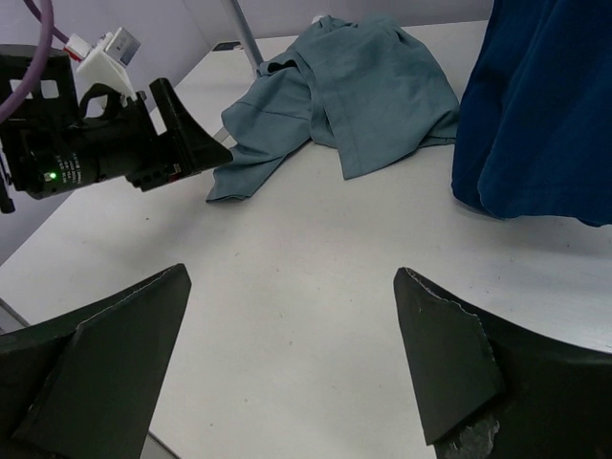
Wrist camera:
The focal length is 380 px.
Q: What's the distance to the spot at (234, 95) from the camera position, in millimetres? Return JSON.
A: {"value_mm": 712}
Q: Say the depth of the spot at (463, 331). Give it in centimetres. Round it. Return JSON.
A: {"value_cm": 9}
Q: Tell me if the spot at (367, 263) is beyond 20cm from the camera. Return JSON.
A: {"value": true}
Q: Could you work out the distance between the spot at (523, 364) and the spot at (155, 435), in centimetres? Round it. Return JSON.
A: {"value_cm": 39}
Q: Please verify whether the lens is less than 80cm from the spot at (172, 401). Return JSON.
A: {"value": true}
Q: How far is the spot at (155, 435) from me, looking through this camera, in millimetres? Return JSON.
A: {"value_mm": 357}
